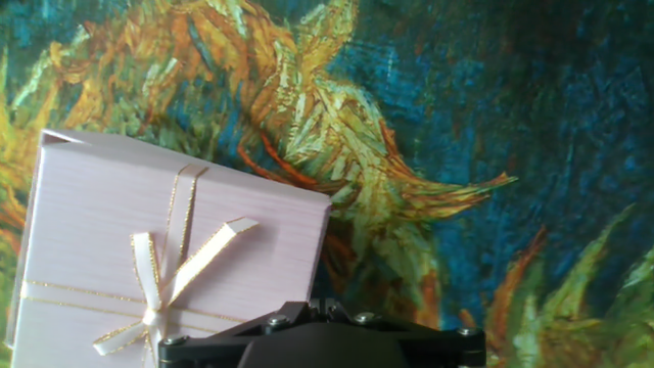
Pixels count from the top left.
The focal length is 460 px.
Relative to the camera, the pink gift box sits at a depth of 23.8cm.
